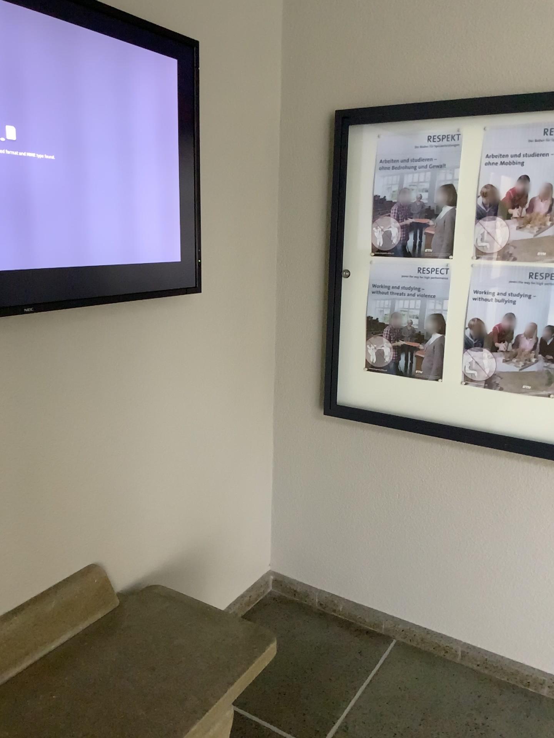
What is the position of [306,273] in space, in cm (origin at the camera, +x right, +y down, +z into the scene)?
(12, -34, 241)

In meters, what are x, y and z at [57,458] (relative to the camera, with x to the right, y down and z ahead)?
(-0.60, 0.27, 1.68)

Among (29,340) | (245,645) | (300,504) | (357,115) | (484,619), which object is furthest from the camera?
(300,504)

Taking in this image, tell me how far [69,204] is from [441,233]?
1.23 metres

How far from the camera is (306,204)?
236cm

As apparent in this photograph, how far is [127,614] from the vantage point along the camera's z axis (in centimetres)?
181

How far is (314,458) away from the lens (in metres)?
2.55

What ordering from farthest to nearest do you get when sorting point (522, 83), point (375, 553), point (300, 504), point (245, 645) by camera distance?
point (300, 504) > point (375, 553) > point (522, 83) > point (245, 645)

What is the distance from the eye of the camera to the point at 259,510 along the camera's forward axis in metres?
2.63

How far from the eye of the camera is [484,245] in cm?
203

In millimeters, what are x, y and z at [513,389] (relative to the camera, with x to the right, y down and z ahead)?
(794, 95, 2047)

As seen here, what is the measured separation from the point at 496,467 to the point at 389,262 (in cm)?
82

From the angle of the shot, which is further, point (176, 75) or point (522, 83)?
point (522, 83)

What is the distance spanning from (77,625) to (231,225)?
139cm

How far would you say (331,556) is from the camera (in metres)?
2.59

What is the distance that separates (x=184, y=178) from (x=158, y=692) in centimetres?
142

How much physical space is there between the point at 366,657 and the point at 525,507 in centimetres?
82

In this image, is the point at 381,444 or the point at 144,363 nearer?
the point at 144,363

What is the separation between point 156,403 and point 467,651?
149 centimetres

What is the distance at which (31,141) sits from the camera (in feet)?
4.54

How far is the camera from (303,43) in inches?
88.4

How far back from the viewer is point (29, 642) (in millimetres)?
1611
